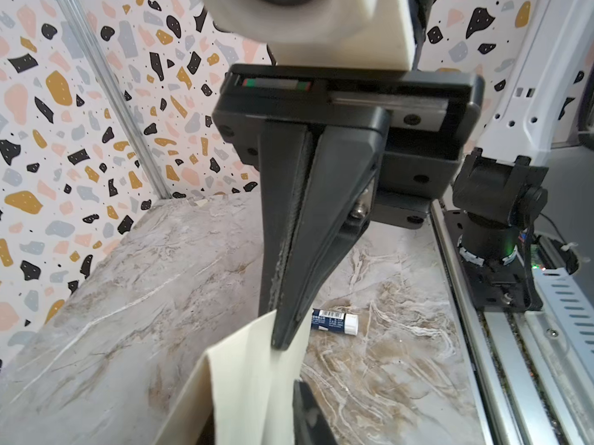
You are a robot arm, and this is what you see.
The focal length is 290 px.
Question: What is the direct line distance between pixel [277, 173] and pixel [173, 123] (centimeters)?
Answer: 76.7

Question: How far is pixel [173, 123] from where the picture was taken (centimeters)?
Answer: 76.2

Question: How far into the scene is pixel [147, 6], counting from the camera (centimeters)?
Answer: 62.4

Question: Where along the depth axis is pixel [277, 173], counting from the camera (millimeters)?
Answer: 111

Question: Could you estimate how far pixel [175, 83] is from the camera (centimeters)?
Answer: 70.5

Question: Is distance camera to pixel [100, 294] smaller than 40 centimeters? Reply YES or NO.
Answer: NO.

